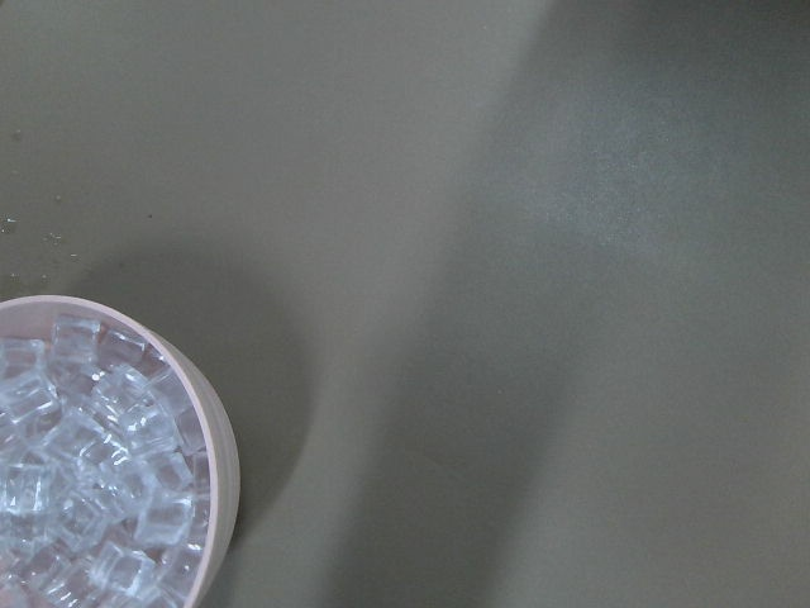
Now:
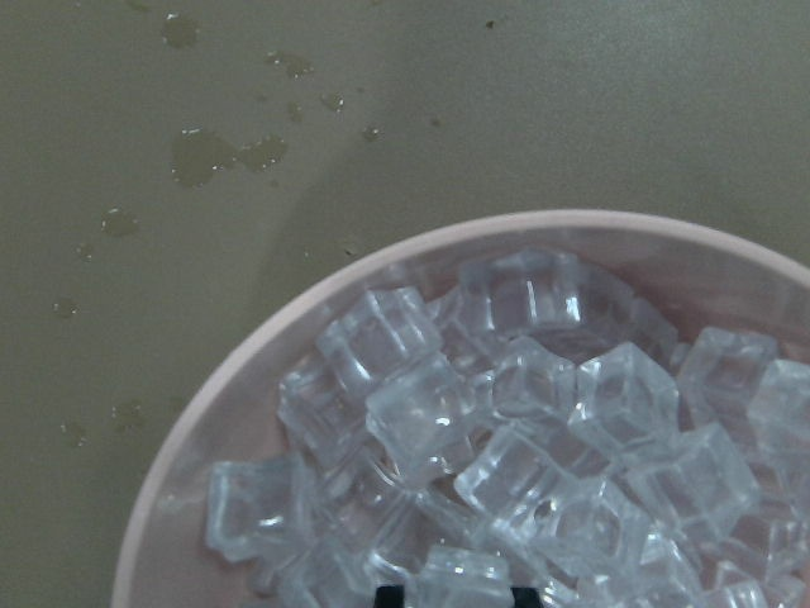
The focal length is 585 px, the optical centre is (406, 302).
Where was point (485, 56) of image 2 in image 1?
[146, 231]
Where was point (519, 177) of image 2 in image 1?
[159, 292]
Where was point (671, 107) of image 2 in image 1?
[235, 252]
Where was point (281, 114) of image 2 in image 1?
[49, 265]
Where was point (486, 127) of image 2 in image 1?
[144, 267]
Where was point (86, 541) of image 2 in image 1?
out of view
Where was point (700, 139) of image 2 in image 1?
[250, 269]
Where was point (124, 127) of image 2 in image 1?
out of view
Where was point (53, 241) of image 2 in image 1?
out of view
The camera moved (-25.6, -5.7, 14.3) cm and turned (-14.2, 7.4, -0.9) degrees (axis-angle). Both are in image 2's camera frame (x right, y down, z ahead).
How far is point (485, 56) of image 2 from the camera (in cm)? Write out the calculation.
In image 1: (146, 231)
Lens distortion: small
Without the rotation = (146, 231) rotated by (14.2, -7.4, 0.9) degrees = (30, 59)
Disparity in x = 30 - 485 = -455 px
Pixels from centre = 30 - 406 = -376 px
Depth = (focal length * move right - pixels from centre * move ahead) / disparity = (585 * (-25.6) - (-376) * 14.3) / (-455) = (-14976 - (-5376.8)) / (-455) = -9599.2 / (-455) = 21.1 cm
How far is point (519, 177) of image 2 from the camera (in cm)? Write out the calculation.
In image 1: (159, 292)
Lens distortion: small
Without the rotation = (159, 292) rotated by (14.2, -7.4, 0.9) degrees = (54, 132)
Disparity in x = 54 - 519 = -465 px
Pixels from centre = 54 - 406 = -352 px
Depth = (focal length * move right - pixels from centre * move ahead) / disparity = (585 * (-25.6) - (-352) * 14.3) / (-465) = (-14976 - (-5033.6)) / (-465) = -9942.4 / (-465) = 21.4 cm
